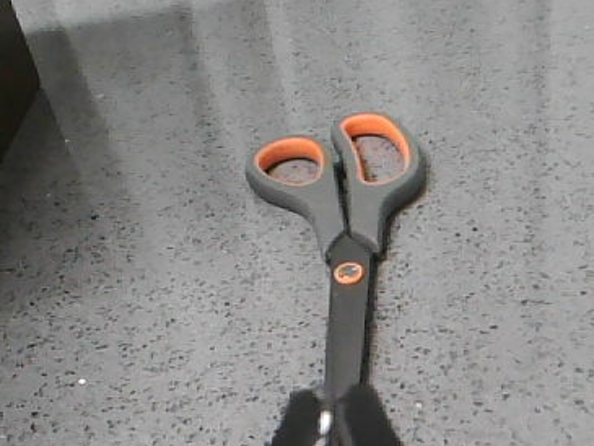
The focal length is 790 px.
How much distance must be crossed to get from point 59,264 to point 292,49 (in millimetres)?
221

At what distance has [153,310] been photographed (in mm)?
311

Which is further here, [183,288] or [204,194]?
[204,194]

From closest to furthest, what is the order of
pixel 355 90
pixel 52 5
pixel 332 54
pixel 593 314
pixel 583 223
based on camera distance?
pixel 593 314 < pixel 583 223 < pixel 355 90 < pixel 332 54 < pixel 52 5

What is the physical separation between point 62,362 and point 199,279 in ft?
0.198

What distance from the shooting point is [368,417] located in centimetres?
10.1

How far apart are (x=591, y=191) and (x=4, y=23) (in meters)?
0.331

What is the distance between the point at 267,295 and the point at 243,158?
0.109 metres

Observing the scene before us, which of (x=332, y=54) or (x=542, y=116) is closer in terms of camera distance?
(x=542, y=116)

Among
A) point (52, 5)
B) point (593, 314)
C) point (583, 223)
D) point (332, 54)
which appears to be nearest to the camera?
point (593, 314)

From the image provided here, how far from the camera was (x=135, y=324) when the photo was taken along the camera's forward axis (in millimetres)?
306

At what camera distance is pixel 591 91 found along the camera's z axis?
39.4 cm

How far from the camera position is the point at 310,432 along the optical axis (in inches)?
3.82

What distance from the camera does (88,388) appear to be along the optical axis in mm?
281

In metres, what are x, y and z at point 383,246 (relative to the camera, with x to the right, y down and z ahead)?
(0.035, 0.010, 0.320)

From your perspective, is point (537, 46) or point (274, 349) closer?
point (274, 349)

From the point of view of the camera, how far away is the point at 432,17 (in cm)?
50.4

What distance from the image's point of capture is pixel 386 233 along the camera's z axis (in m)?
0.327

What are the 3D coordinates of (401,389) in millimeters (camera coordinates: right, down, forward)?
(34, 54, 256)

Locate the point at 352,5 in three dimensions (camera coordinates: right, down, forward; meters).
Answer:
(0.038, -0.147, 0.542)

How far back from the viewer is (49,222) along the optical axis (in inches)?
14.77

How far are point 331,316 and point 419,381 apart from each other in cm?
4.1

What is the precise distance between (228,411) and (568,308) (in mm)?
122
